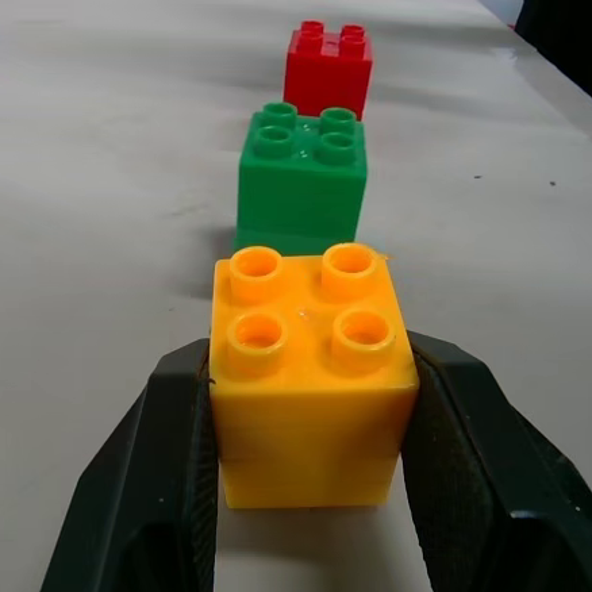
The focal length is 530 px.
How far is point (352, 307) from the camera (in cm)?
8.3
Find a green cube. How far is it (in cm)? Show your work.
Pixel: (302, 181)
Opposite edges: (240, 175), (366, 183)
Span in the image = √((366 − 240)² + (183 − 175)²) = 126 px
True span ≈ 3.0 cm
Depth = focal length × true span ÷ span in the image = 530 × 3.0 ÷ 126 = 12.6 cm
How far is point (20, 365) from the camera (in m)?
0.12
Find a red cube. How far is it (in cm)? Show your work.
Pixel: (329, 66)
Opposite edges: (287, 65), (369, 74)
Span in the image = √((369 − 287)² + (74 − 65)²) = 82 px
True span ≈ 2.9 cm
Depth = focal length × true span ÷ span in the image = 530 × 2.9 ÷ 82 = 18.7 cm
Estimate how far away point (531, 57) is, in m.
0.33
